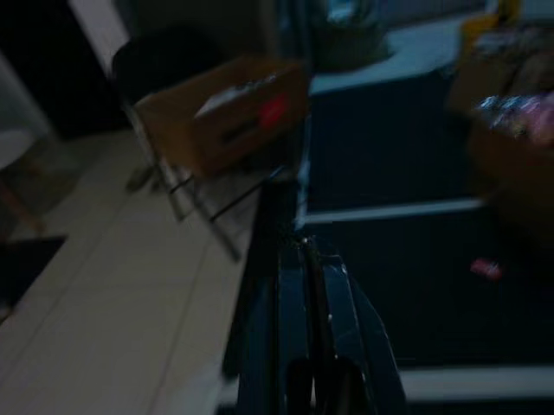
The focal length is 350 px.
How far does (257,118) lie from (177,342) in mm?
714

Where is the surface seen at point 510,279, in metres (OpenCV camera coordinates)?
(0.616, 0.197, 0.945)

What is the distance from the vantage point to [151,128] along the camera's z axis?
105.0 cm

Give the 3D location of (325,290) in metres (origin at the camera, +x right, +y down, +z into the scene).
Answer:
(0.010, 0.018, 0.076)

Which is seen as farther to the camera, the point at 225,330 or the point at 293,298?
the point at 225,330

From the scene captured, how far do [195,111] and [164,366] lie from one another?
807 millimetres

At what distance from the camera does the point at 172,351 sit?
3.470 ft

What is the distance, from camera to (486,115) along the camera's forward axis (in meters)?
1.017

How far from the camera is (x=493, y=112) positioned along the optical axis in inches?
39.68

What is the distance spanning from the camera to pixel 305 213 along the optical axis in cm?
135.8

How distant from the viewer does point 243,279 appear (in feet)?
3.888

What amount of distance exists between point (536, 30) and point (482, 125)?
59.9 centimetres

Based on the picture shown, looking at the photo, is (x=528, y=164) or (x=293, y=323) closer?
(x=293, y=323)

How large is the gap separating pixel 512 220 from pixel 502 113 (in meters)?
0.327

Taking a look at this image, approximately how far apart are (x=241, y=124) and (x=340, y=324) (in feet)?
3.148

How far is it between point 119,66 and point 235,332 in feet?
3.011

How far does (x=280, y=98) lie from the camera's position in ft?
3.413

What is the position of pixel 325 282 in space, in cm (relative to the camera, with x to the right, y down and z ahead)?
(1.0, 1.7, 7.8)

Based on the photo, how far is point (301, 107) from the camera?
1.110 m

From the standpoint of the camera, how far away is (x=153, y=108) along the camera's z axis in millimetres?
1123
